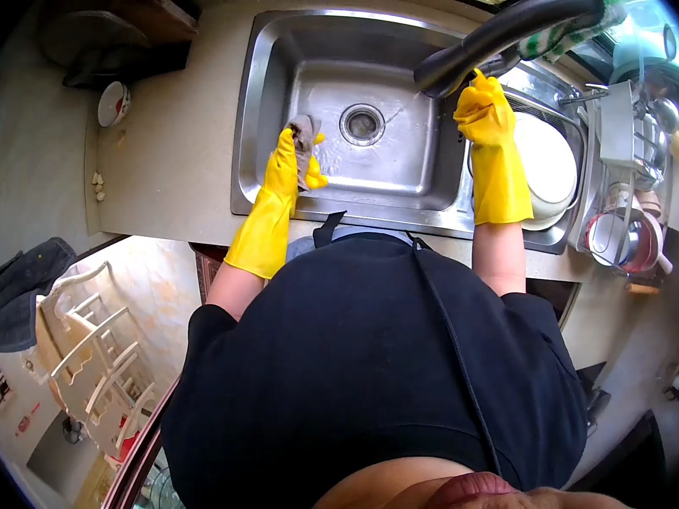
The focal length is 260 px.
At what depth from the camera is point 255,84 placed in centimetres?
40.3

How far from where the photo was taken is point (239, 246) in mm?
361

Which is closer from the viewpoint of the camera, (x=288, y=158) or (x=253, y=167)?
(x=288, y=158)

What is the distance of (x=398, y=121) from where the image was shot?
59.3cm

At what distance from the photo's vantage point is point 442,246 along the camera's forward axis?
48.0 centimetres

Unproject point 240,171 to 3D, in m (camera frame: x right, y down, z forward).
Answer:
(-0.185, -0.155, 0.447)

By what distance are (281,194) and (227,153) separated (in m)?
0.18

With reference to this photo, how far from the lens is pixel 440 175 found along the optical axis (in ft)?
1.98

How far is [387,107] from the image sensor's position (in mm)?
583

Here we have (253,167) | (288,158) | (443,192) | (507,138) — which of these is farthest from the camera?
(443,192)

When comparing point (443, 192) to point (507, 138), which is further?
point (443, 192)

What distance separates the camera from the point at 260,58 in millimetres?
381

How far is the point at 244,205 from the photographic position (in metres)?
0.47

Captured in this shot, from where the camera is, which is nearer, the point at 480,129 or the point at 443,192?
the point at 480,129

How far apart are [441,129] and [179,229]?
2.196 feet

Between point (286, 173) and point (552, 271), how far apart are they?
0.65 meters

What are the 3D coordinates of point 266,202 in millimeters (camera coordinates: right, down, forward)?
(-109, -77, 375)

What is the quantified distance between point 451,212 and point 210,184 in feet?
1.59

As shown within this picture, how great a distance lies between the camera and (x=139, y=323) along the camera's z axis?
1656mm

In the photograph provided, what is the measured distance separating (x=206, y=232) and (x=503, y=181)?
1.790 feet

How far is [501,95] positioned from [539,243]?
0.36 meters

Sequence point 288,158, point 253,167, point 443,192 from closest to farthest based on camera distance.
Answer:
point 288,158 < point 253,167 < point 443,192

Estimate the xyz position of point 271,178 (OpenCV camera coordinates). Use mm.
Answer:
(-103, -115, 378)
